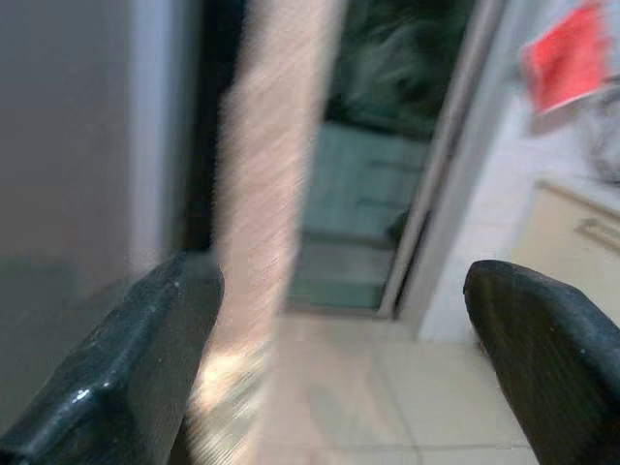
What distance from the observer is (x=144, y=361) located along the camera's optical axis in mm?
63

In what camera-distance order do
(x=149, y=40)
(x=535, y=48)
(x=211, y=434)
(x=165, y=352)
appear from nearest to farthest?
(x=165, y=352), (x=149, y=40), (x=211, y=434), (x=535, y=48)

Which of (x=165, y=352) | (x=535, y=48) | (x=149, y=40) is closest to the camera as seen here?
(x=165, y=352)

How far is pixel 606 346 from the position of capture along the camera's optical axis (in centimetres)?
6.0

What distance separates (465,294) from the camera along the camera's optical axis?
0.104 meters

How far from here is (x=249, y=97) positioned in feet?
0.351

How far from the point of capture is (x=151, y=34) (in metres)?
0.096

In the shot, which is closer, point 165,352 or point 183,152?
point 165,352

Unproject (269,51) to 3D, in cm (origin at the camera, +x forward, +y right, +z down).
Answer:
(10.3, -1.1, -4.8)

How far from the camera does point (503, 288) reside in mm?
84

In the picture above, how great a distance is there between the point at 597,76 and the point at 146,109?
1.251 meters

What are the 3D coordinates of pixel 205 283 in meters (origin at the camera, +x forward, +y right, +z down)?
(0.089, -0.024, 0.011)

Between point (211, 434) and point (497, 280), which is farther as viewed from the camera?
point (211, 434)

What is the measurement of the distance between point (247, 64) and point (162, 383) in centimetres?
8.0

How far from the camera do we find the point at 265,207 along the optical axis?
127mm

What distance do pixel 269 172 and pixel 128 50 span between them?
49 millimetres

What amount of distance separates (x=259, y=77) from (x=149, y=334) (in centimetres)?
7.3

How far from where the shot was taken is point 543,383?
7.0 centimetres

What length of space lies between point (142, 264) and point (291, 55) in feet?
0.240

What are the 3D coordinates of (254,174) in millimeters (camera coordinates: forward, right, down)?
(116, -17, -18)

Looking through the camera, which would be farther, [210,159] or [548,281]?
[210,159]

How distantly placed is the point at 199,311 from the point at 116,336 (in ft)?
0.076

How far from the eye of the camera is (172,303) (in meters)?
0.072
